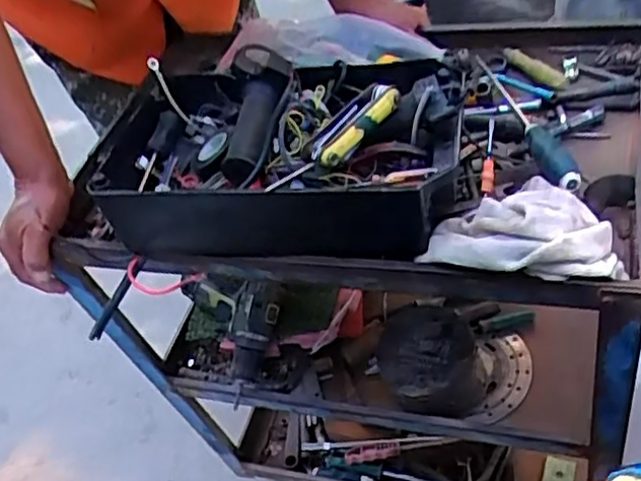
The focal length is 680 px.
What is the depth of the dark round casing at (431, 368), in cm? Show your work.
Endpoints: (429, 305), (429, 414)
Real size ≈ 13.6 cm
Size in pixels = 414 − 305 = 109 px
Depth = focal length × real size / size in pixels = 680 × 13.6 / 109 = 84.8 cm
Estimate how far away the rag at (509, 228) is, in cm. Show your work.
Endpoints: (427, 248), (629, 276)
Real size ≈ 18.4 cm
Size in pixels = √((629 − 427)² + (276 − 248)²) = 204 px
Depth = focal length × real size / size in pixels = 680 × 18.4 / 204 = 61.3 cm
